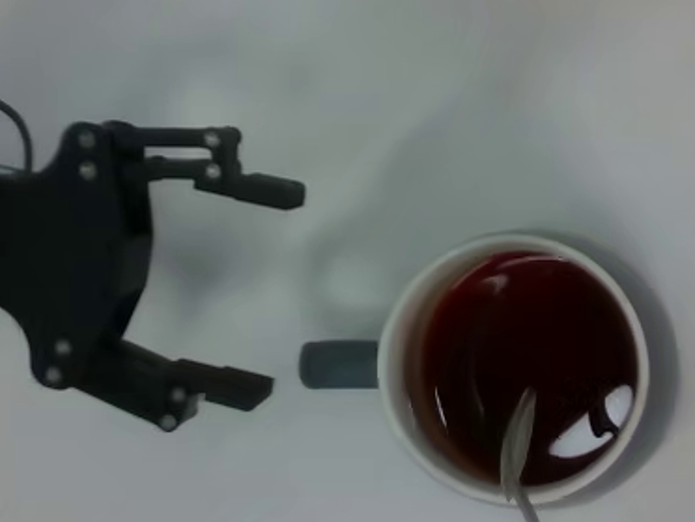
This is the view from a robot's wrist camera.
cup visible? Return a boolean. true
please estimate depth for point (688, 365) 39.7 centimetres
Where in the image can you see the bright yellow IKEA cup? no bright yellow IKEA cup visible
